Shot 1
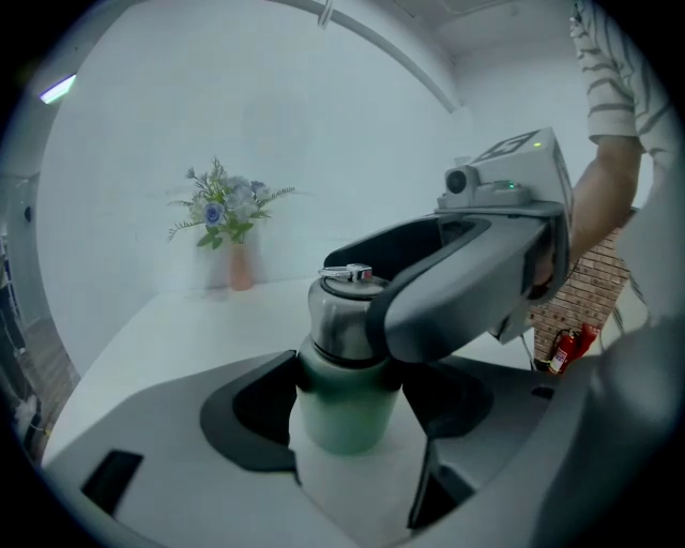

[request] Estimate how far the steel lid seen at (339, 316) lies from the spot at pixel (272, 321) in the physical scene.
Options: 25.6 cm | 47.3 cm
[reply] 25.6 cm
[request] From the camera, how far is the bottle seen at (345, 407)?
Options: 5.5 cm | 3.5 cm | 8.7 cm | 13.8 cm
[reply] 8.7 cm
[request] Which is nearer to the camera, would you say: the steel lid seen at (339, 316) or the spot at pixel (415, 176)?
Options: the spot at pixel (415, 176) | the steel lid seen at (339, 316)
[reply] the steel lid seen at (339, 316)
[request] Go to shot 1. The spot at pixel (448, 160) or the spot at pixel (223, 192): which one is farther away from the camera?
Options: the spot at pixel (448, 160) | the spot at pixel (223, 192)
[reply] the spot at pixel (448, 160)
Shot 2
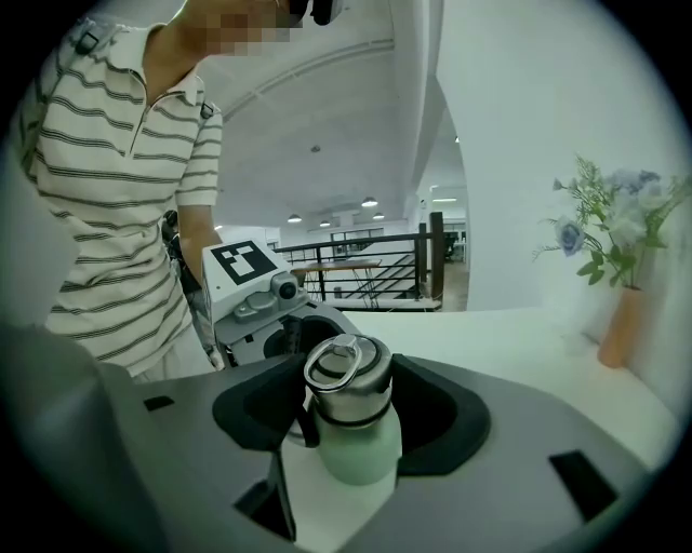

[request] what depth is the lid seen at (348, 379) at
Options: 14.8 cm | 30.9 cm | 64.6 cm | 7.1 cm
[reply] 7.1 cm
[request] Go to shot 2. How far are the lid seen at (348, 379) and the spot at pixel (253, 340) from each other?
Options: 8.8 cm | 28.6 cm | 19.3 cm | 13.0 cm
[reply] 8.8 cm
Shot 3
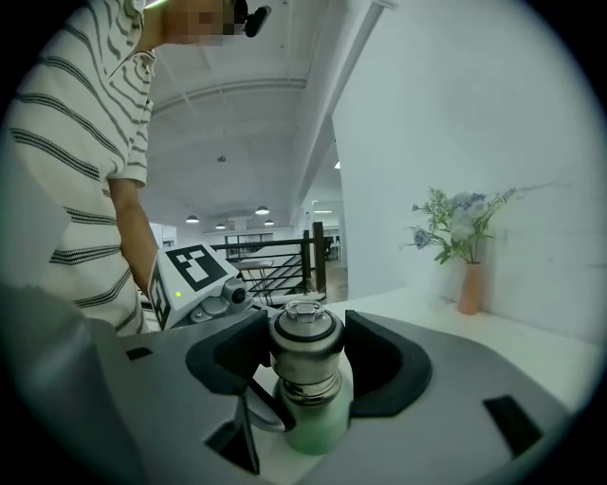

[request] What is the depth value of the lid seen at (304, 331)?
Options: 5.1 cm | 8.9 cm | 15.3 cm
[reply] 8.9 cm
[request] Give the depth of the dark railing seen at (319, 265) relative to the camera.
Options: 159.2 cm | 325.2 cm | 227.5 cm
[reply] 227.5 cm
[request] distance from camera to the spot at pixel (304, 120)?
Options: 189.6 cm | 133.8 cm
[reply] 189.6 cm
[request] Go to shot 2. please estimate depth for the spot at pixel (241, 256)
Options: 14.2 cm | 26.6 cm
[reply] 14.2 cm
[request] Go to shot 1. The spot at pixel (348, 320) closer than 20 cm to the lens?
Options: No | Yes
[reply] Yes
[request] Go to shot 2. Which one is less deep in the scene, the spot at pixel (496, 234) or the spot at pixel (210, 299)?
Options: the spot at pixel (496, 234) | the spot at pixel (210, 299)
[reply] the spot at pixel (210, 299)
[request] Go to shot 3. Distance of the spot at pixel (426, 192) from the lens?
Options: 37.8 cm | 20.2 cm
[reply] 37.8 cm
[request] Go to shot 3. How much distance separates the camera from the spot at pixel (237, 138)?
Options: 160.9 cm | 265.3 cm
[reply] 265.3 cm
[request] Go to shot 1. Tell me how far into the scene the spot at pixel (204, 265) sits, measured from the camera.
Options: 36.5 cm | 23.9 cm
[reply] 36.5 cm
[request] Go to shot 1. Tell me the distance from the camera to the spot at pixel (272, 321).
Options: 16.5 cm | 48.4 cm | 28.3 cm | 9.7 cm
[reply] 28.3 cm
